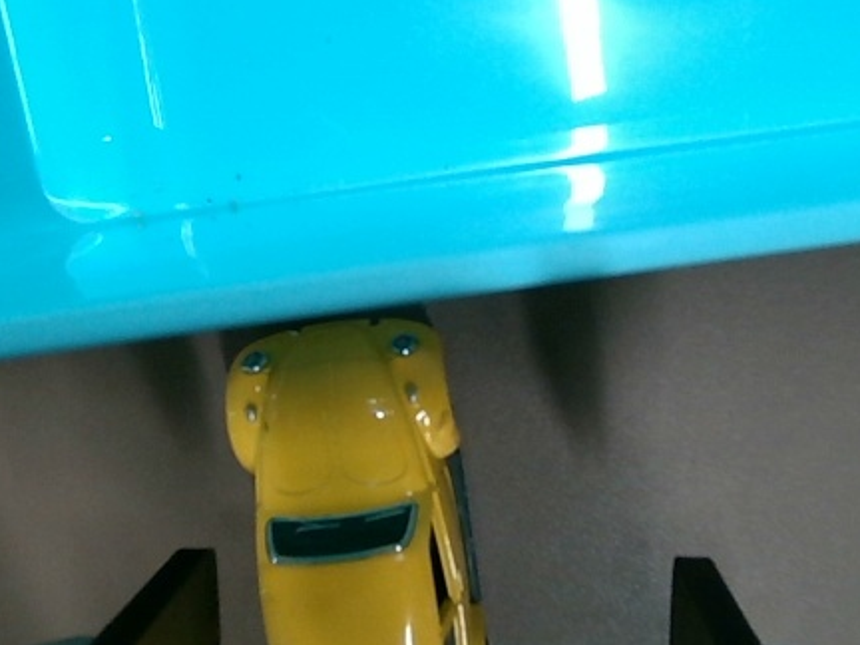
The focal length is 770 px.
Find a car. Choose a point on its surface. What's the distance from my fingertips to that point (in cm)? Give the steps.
Where the fingertips would meet: at (445, 598), depth ≈ 16.4 cm
Car: at (343, 432), depth ≈ 15.8 cm
Forward = object depth − fingertip depth = 15.8 − 16.4 = -0.6 cm
Right of the fingertips ≈ -2.1 cm
Down from the fingertips ≈ -3.6 cm
Total distance = √(forward² + right² + down²) = √((-0.6)² + (-2.1)² + (-3.6)²) = 4.2 cm
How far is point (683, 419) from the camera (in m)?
0.18
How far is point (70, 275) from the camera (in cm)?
13.1
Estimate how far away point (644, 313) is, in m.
0.18
